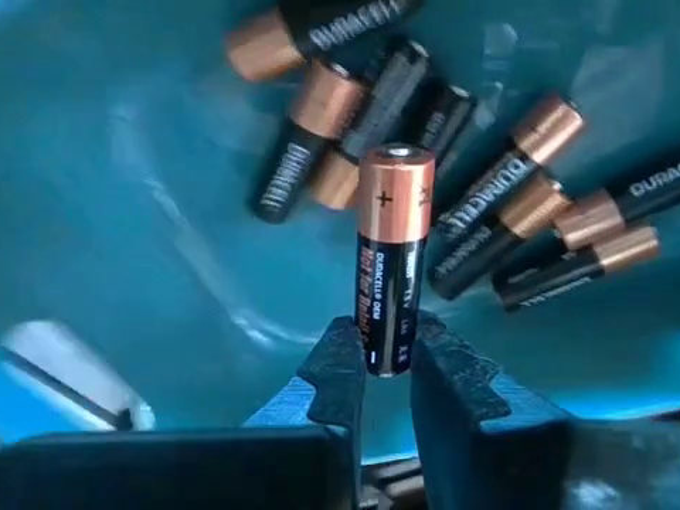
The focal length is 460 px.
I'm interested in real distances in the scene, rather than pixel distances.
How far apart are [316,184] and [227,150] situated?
0.031 m

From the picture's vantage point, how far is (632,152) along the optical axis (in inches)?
5.23

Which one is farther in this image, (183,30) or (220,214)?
(220,214)

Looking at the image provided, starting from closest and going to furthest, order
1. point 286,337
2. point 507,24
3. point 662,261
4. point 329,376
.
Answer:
point 329,376, point 507,24, point 662,261, point 286,337

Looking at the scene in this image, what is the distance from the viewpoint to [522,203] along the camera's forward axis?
0.456ft

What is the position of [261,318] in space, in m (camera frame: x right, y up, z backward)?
(-0.032, -0.025, -0.186)

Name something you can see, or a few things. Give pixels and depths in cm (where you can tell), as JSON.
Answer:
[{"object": "teal bin", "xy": [94, 213]}, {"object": "black-and-copper battery", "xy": [390, 241], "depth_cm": 8.4}]

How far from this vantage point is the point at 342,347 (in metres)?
0.085

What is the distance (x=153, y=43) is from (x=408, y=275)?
0.100 metres

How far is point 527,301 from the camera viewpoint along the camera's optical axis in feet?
0.503

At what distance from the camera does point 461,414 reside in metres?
0.066

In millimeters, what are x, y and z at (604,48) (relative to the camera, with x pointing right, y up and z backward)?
(69, 54, -119)

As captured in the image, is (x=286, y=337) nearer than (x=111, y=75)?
No

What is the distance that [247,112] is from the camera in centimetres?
13.8

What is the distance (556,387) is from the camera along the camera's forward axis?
5.77 inches

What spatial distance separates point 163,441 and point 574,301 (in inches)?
6.06

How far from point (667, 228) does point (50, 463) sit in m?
0.171

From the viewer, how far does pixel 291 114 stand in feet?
0.427
